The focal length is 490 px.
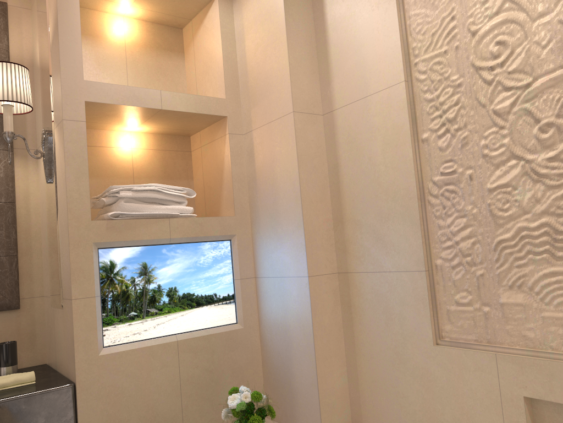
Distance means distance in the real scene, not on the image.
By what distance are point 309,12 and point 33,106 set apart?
4.16 ft

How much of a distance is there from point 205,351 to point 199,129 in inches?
40.4

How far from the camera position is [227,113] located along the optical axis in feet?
7.09

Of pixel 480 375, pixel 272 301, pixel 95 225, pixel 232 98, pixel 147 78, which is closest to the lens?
pixel 480 375

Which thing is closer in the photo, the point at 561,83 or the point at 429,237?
the point at 561,83

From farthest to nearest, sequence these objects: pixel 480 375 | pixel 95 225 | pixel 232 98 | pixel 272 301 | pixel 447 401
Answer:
pixel 232 98 > pixel 272 301 > pixel 95 225 > pixel 447 401 > pixel 480 375

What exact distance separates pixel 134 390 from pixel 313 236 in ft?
2.86

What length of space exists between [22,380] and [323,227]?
1.21 m

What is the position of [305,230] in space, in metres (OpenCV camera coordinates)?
(0.09, 0.07, 1.86)

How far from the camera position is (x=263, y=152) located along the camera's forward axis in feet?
6.79

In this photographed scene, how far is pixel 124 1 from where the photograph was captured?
2200mm

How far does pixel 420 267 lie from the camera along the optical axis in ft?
5.28

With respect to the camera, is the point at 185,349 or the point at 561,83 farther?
the point at 185,349

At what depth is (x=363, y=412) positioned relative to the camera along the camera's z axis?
1.84 metres

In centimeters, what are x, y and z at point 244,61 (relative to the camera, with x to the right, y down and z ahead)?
(-16, -67, 217)

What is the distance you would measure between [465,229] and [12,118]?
1688 mm

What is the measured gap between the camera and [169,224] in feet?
6.37

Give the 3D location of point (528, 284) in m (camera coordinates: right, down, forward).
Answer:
(0.68, 0.20, 1.35)

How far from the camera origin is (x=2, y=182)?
2.01 m

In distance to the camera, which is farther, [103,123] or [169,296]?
[103,123]

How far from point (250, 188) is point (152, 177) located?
509 mm

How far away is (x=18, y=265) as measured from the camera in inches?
80.6

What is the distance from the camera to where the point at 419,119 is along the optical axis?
1.63 metres
